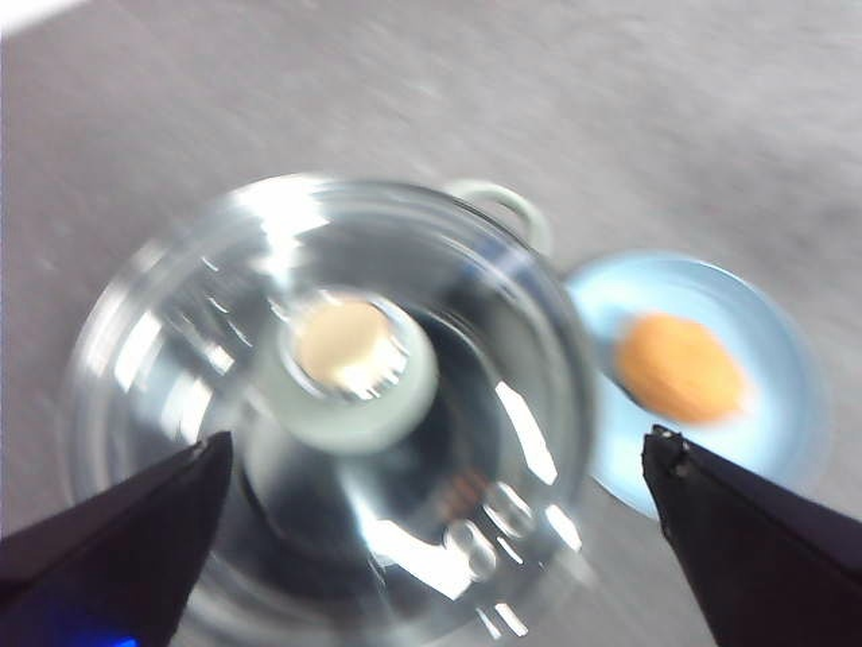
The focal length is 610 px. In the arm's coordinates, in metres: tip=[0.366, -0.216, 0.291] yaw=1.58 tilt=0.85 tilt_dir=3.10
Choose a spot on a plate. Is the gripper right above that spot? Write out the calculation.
Plate: at (776, 437)
Where the gripper would land: (417, 581)
Error right in the picture: about 0.253 m
Error up in the picture: about 0.096 m
Picture right, in the arm's axes = (cos(yaw), sin(yaw)) = (cos(1.58), sin(1.58)) = (-0.009, 1.000)
Picture up, in the arm's axes = (-sin(yaw), cos(yaw)) = (-1.000, -0.009)
Move = error right * picture right + error up * picture up = 0.253 * (-0.009, 1.000) + 0.096 * (-1.000, -0.009) = (-0.098, 0.252) m
Target = tip + move = (0.366, -0.216) + (-0.098, 0.252) = (0.268, 0.036) m
Length of the move = sqrt((-0.098)^2 + 0.252^2) = 0.270 m
Lined up (within 0.02 m)? 0.270 >= 0.02, so no
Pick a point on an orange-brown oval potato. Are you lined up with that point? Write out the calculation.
Orange-brown oval potato: at (675, 367)
Where the gripper would land: (417, 581)
Error right in the picture: about 0.171 m
Error up in the picture: about 0.130 m
Picture right, in the arm's axes = (cos(yaw), sin(yaw)) = (cos(1.58), sin(1.58)) = (-0.009, 1.000)
Picture up, in the arm's axes = (-sin(yaw), cos(yaw)) = (-1.000, -0.009)
Move = error right * picture right + error up * picture up = 0.171 * (-0.009, 1.000) + 0.130 * (-1.000, -0.009) = (-0.132, 0.170) m
Target = tip + move = (0.366, -0.216) + (-0.132, 0.170) = (0.234, -0.046) m
Length of the move = sqrt((-0.132)^2 + 0.170^2) = 0.215 m
Lined up (within 0.02 m)? 0.215 >= 0.02, so no
